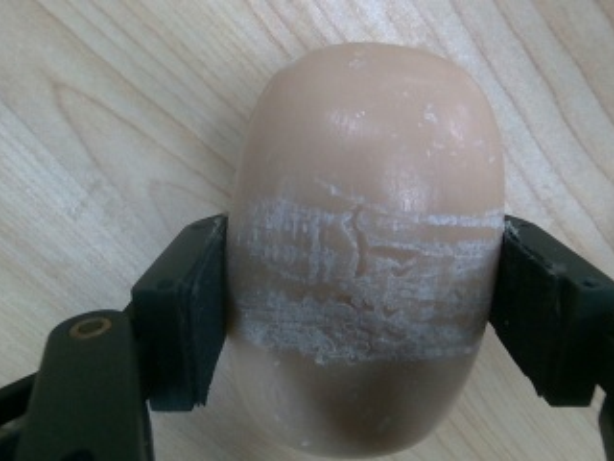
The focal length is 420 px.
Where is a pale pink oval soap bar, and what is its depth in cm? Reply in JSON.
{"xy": [365, 214], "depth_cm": 7.1}
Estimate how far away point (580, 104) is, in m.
0.108
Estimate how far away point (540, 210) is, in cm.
11.5
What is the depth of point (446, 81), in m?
0.076
